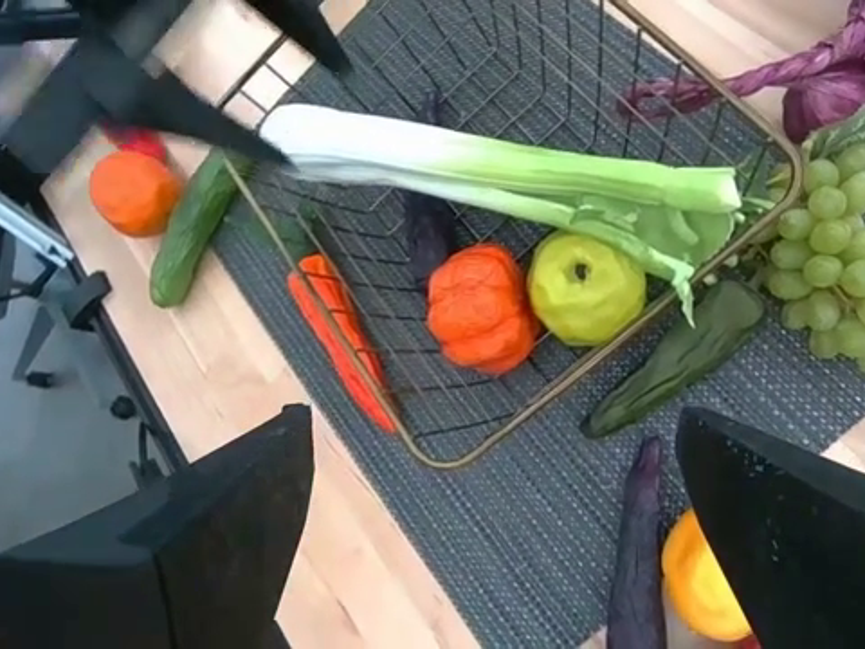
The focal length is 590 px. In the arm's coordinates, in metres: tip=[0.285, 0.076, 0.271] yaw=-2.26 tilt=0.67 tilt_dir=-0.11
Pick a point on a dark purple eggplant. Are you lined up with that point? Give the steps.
Dark purple eggplant: at (637, 622)
Spot straight below the gripper: (644, 434)
Offset right in the image: about -0.007 m
Offset up in the image: about -0.104 m
Image right, in the arm's axes = (cos(yaw), sin(yaw)) = (cos(-2.26), sin(-2.26)) = (-0.636, -0.772)
Image up, in the arm's axes = (-sin(yaw), cos(yaw)) = (0.772, -0.636)
Move = offset right * image right + offset up * image up = -0.007 * (-0.636, -0.772) + (-0.104) * (0.772, -0.636) = (-0.076, 0.072) m
Goal = tip + move = (0.285, 0.076) + (-0.076, 0.072) = (0.209, 0.148) m
Distance to move = sqrt((-0.076)^2 + 0.072^2) = 0.105 m
Lined up (within 0.02 m)? 0.105 >= 0.02, so no
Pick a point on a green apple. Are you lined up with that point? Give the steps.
Green apple: at (584, 280)
Spot straight below the gripper: (644, 434)
Offset right in the image: about -0.022 m
Offset up in the image: about 0.084 m
Image right, in the arm's axes = (cos(yaw), sin(yaw)) = (cos(-2.26), sin(-2.26)) = (-0.636, -0.772)
Image up, in the arm's axes = (-sin(yaw), cos(yaw)) = (0.772, -0.636)
Move = offset right * image right + offset up * image up = -0.022 * (-0.636, -0.772) + 0.084 * (0.772, -0.636) = (0.079, -0.036) m
Goal = tip + move = (0.285, 0.076) + (0.079, -0.036) = (0.364, 0.040) m
Distance to move = sqrt(0.079^2 + (-0.036)^2) = 0.087 m
Lined up (within 0.02 m)? 0.087 >= 0.02, so no
